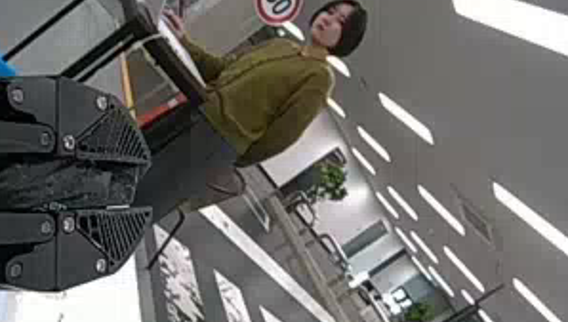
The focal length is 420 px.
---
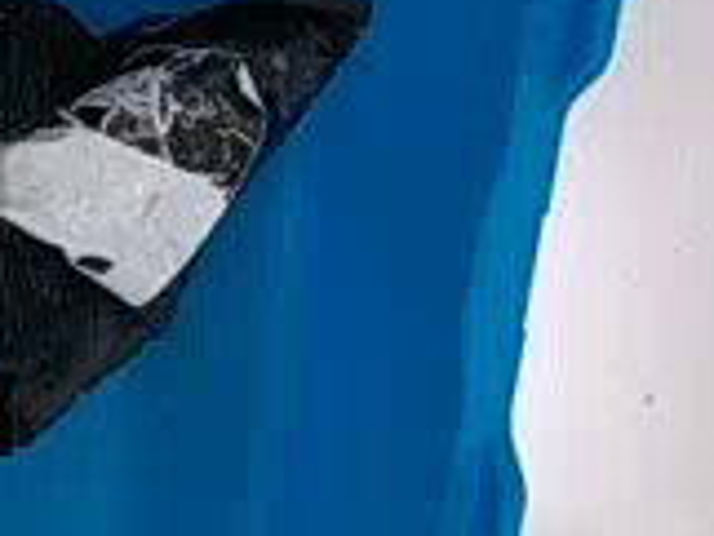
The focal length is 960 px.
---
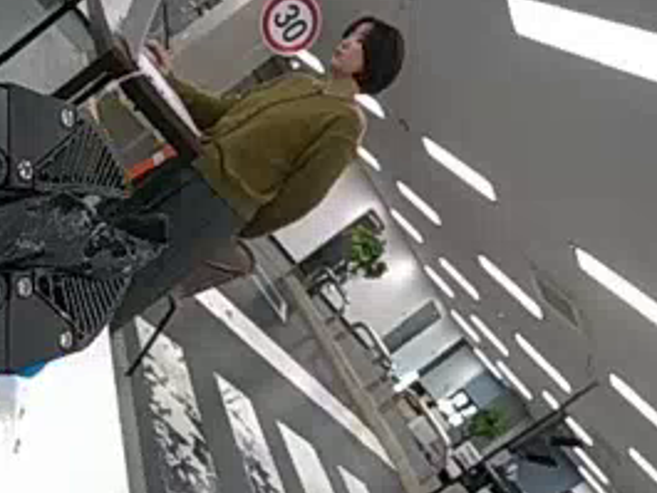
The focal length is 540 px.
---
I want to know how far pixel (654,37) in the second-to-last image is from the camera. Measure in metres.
approx. 0.27 metres

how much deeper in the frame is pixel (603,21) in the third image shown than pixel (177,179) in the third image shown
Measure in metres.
approx. 1.00 metres

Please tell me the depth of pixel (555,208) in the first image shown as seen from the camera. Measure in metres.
approx. 3.70 metres

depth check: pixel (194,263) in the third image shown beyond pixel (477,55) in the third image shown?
no

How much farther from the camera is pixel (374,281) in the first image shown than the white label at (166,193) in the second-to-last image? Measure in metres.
7.72 metres

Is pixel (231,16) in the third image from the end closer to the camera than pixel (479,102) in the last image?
no

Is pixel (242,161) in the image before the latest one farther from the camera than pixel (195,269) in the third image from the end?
no

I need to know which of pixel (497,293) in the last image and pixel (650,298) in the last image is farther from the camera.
pixel (497,293) in the last image

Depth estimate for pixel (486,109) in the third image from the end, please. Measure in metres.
approx. 3.79 metres

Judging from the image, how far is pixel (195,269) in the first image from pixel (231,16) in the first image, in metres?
approx. 4.41 metres

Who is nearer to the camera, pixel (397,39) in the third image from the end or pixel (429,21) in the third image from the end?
pixel (429,21) in the third image from the end

